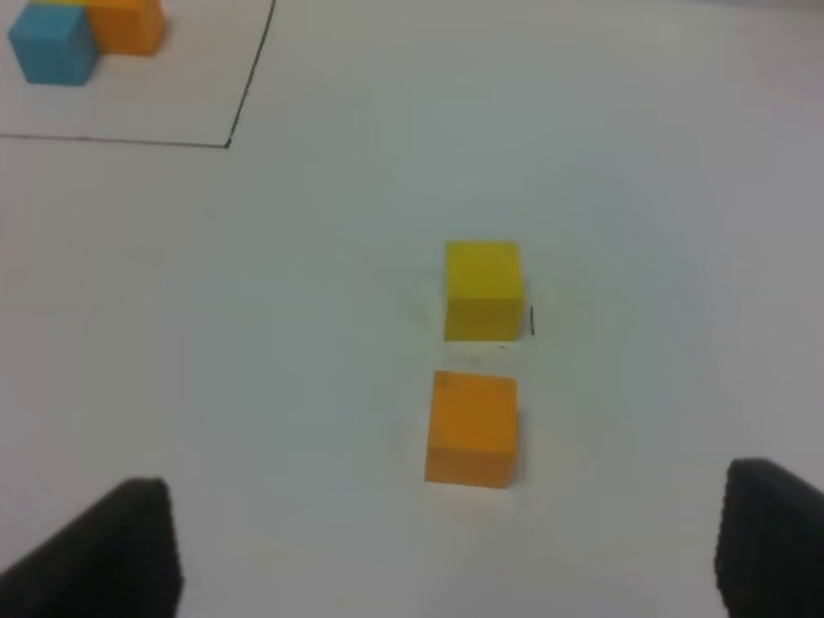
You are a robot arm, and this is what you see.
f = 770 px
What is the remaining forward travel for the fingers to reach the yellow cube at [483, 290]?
I'd say 11.0 inches.
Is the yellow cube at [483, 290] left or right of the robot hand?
I'm going with right.
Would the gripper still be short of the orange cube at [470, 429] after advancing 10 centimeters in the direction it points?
Yes.
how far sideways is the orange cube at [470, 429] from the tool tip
That's 1.0 inches right.
